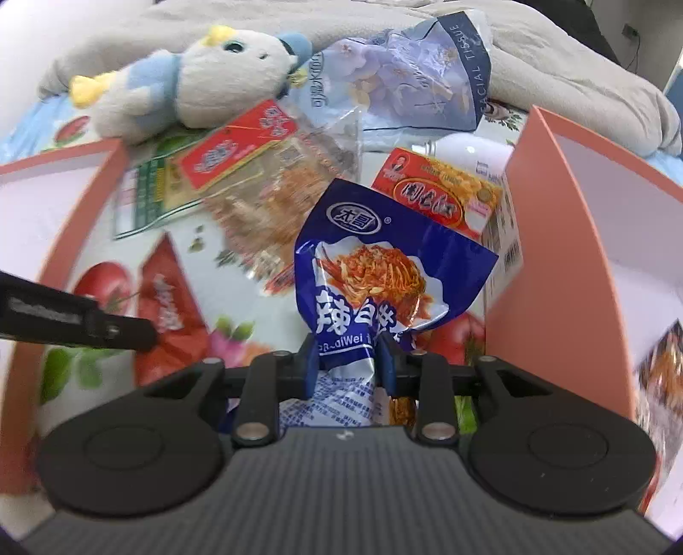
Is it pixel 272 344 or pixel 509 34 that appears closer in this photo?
pixel 272 344

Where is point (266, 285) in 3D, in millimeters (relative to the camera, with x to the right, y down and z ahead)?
(-54, 14, 208)

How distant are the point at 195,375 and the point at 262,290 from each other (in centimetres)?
12.8

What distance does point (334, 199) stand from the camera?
0.478ft

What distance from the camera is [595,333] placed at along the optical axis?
0.283 feet

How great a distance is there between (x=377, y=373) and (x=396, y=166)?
0.176 m

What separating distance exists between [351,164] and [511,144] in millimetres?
219

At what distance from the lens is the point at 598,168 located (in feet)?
0.589

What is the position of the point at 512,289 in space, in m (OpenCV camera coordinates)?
(0.099, 0.016, 0.172)

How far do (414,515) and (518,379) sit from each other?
0.054 metres

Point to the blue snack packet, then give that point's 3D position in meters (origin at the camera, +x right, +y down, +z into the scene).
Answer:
(384, 273), at (0.019, 0.005, 0.153)

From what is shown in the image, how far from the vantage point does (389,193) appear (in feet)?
0.800

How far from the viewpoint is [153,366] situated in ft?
0.516

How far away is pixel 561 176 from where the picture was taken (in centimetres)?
12.7

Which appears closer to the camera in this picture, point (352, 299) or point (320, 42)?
point (352, 299)

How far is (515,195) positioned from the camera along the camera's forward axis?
0.186m

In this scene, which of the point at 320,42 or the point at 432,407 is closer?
the point at 432,407

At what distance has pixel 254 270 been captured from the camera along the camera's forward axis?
0.214 m
